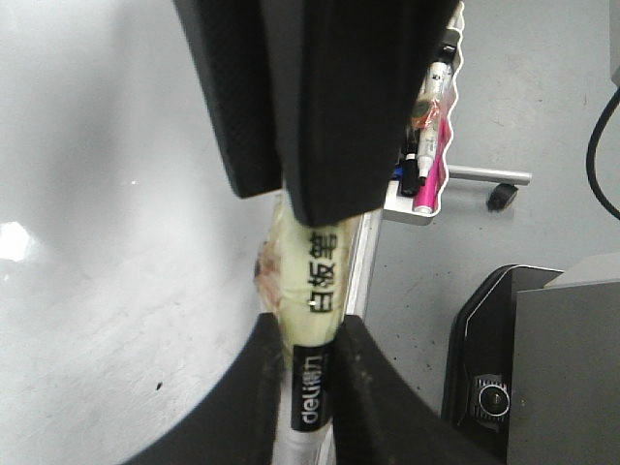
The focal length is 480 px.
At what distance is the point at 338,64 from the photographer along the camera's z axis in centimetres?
7.9

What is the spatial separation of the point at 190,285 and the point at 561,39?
1418 millimetres

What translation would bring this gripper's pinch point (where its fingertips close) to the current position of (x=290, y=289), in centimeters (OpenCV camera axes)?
(-0.4, -1.5, -0.6)

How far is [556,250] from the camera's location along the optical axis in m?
1.103

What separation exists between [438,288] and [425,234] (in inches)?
5.19

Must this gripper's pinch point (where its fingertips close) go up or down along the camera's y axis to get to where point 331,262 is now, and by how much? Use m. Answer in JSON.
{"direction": "up", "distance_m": 0.022}

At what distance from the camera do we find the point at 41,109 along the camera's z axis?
0.163 metres

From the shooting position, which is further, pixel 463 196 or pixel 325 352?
pixel 463 196

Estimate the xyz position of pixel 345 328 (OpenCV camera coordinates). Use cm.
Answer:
(0.8, 2.5, 10.4)

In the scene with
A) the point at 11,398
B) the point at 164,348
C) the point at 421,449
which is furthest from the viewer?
the point at 164,348

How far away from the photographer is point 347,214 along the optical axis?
0.343 feet

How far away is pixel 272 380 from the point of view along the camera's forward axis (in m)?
0.084

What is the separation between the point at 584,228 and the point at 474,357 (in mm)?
448

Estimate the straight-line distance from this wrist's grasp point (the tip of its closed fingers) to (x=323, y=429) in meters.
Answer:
0.021

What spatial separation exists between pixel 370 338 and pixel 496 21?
1464 millimetres

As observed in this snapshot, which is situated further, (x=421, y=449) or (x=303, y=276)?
(x=303, y=276)

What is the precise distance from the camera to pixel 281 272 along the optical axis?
11.2cm

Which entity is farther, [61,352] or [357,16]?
[61,352]

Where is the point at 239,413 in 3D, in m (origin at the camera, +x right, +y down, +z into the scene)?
(-0.011, 0.030, 0.072)

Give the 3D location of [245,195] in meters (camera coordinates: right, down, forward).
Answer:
(-0.015, -0.004, 0.112)

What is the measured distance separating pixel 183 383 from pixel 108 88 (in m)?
0.114

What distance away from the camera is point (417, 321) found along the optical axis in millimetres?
1080

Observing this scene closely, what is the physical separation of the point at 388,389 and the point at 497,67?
137.7 centimetres

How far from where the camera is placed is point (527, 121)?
1226 millimetres

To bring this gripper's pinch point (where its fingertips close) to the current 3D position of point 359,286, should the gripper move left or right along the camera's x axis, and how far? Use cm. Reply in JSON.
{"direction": "right", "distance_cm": 2.6}

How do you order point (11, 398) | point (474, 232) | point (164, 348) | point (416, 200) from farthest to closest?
point (474, 232) → point (416, 200) → point (164, 348) → point (11, 398)

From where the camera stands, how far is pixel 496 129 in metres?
1.229
